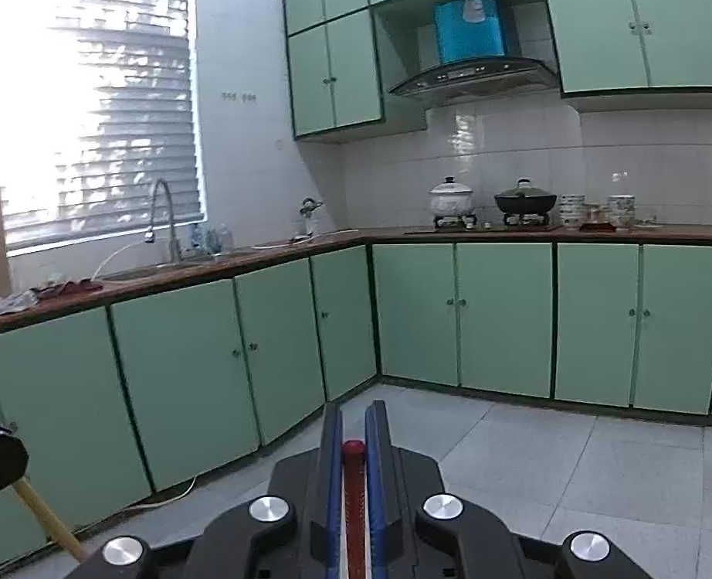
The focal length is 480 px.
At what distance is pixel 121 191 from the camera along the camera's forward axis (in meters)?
1.841

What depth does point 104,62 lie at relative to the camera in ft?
5.552

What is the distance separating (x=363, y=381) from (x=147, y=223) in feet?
4.240

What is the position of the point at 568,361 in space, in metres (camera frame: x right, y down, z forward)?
(0.895, 0.300, 1.842)

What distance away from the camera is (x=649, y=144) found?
6.237 feet

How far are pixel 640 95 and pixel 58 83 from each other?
2.386 metres

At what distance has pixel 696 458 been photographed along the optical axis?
1311mm

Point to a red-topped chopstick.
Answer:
(356, 571)

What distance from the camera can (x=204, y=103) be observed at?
2144mm

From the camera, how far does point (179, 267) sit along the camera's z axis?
1.751 m

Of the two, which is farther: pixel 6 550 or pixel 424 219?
pixel 424 219

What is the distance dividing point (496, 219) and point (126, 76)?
1982mm

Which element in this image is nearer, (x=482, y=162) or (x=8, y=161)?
(x=8, y=161)

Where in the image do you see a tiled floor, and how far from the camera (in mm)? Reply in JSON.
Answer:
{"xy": [700, 502], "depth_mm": 1092}

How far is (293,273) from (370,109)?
0.985 metres

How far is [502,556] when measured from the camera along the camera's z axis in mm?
64

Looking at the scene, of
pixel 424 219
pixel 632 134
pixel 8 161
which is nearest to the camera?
pixel 8 161

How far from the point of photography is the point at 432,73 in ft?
6.649

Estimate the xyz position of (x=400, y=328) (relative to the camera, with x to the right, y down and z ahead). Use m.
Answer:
(0.220, 0.191, 2.347)
